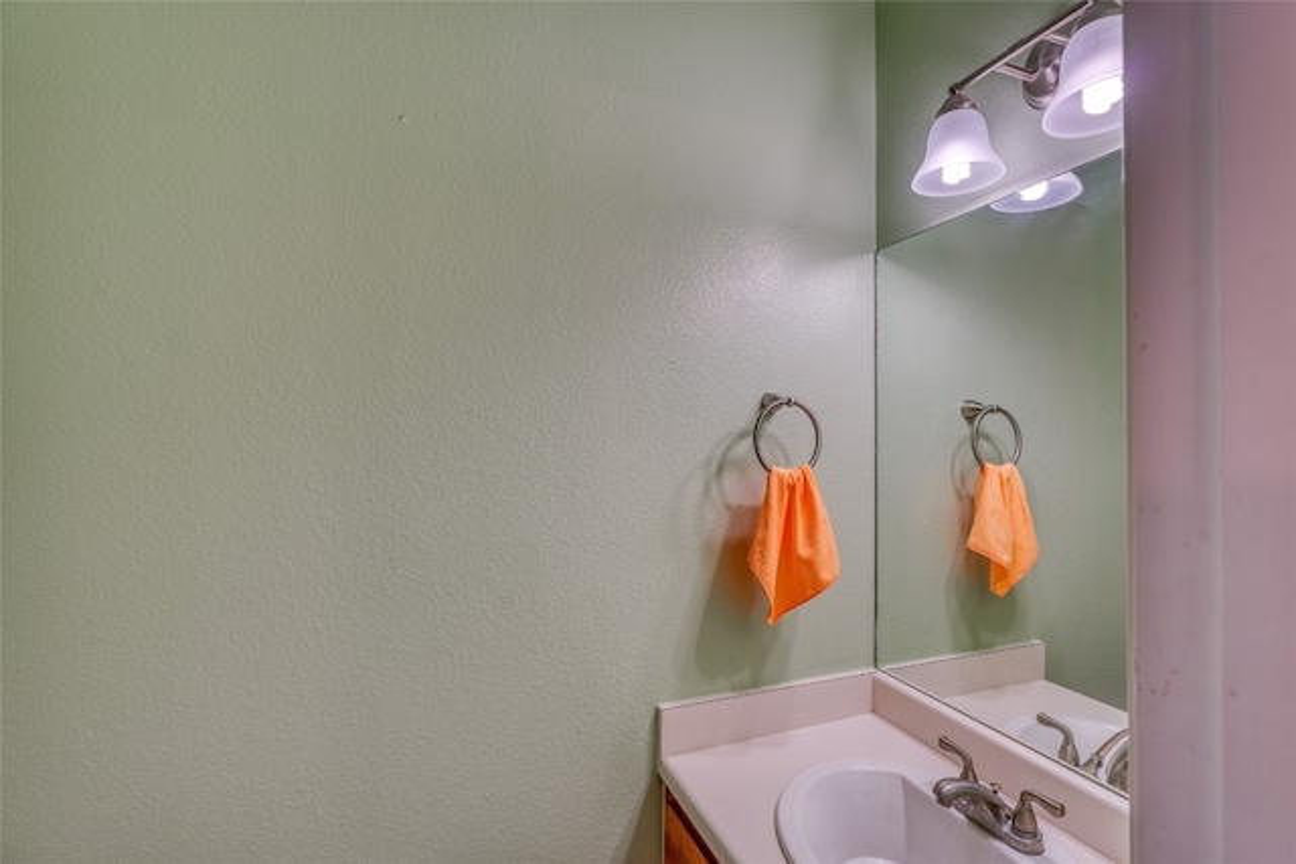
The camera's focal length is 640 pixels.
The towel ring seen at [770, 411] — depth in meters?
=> 1.41 m
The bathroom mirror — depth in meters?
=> 1.24 m
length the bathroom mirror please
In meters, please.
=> 1.07 m
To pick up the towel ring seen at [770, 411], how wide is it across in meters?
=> 0.16 m
